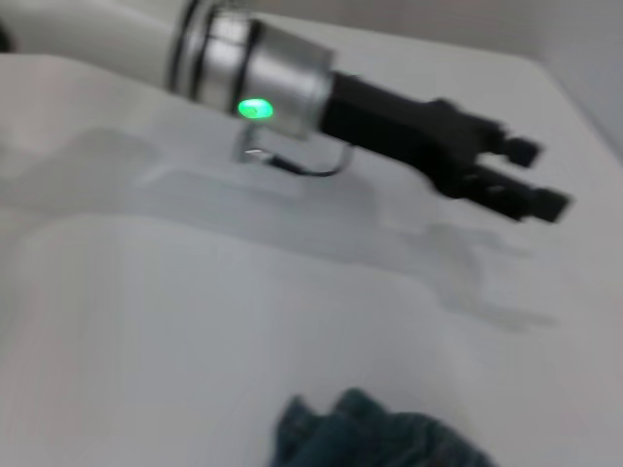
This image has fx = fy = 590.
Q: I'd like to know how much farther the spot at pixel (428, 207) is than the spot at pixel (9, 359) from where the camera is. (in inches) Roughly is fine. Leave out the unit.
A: 6
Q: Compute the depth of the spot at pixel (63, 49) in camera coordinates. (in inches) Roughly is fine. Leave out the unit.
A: 11
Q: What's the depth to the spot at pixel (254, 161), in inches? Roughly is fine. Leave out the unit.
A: 17
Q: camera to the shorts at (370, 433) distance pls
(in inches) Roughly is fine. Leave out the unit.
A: 11
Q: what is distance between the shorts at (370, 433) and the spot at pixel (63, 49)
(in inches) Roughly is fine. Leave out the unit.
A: 9
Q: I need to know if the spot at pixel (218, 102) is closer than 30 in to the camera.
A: Yes.
